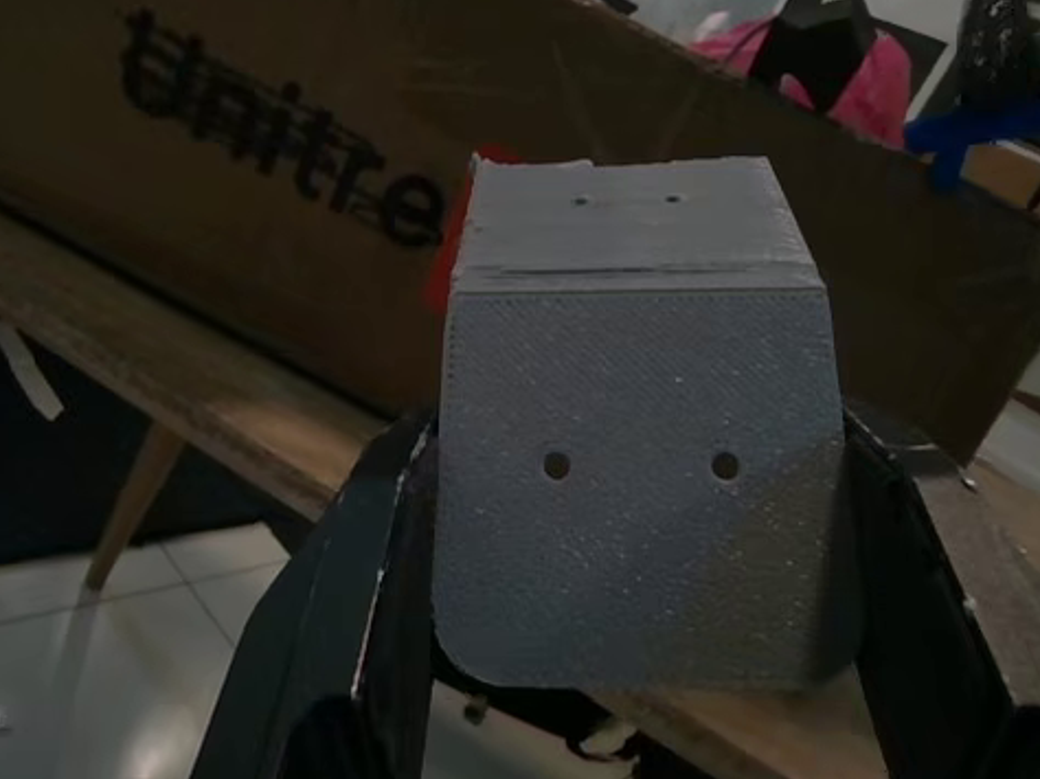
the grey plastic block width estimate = 4.2 cm
